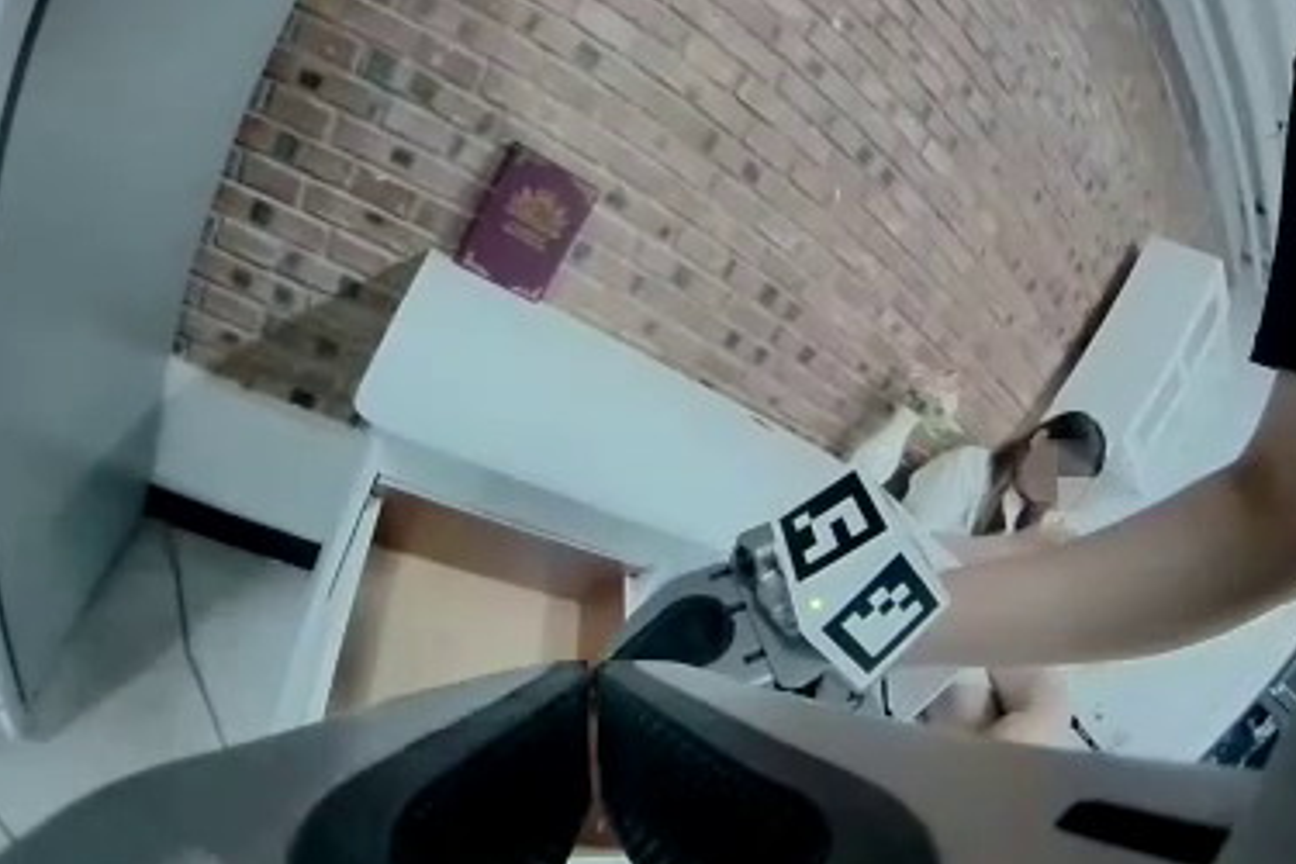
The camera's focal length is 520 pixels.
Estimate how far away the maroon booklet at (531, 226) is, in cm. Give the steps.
Actual size ≈ 15.6 cm
Edge pixels: (485, 201), (567, 246)
Apparent size = √((567 − 485)² + (246 − 201)²) = 94 px
Depth = focal length × actual size / apparent size = 520 × 15.6 / 94 = 86.3 cm
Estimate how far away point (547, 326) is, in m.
0.837
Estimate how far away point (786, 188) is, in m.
0.958
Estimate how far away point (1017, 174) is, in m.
1.053
